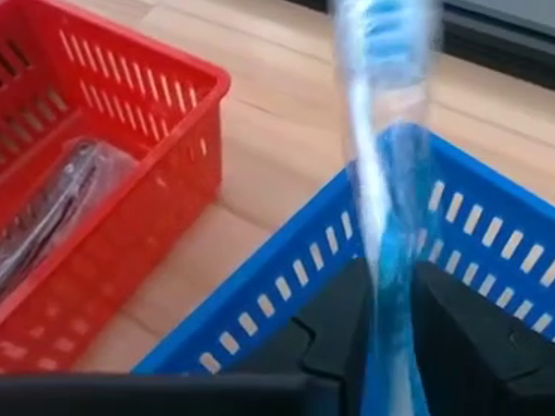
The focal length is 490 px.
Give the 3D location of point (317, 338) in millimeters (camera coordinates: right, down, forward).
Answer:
(6, 18, 68)

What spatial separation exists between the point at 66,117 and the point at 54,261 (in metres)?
0.12

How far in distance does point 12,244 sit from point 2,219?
2.3 cm

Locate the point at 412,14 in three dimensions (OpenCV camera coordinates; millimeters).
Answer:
(35, -50, 120)

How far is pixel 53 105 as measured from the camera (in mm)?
237

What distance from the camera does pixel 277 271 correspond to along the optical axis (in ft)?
0.45

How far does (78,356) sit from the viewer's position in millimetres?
183

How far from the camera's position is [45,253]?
0.20 m

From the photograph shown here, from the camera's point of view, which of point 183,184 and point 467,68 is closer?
point 183,184

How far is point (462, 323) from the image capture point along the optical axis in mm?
71

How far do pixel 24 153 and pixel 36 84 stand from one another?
3.1 cm

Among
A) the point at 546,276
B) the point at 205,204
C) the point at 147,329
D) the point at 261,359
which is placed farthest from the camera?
the point at 205,204

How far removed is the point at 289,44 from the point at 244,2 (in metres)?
0.05

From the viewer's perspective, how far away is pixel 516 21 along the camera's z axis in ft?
0.73

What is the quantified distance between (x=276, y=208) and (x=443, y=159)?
85 mm

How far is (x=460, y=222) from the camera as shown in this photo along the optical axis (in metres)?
0.15

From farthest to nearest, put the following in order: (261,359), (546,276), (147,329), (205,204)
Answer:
(205,204), (147,329), (546,276), (261,359)

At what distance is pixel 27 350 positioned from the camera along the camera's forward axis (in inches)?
6.00

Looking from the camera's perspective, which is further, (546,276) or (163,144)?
(163,144)

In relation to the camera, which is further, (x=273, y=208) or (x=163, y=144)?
(x=273, y=208)

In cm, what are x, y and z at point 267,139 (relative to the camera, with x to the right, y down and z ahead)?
(-0.4, -3.1, 22.7)

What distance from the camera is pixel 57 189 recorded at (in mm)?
219

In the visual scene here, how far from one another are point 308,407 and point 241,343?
0.11 metres
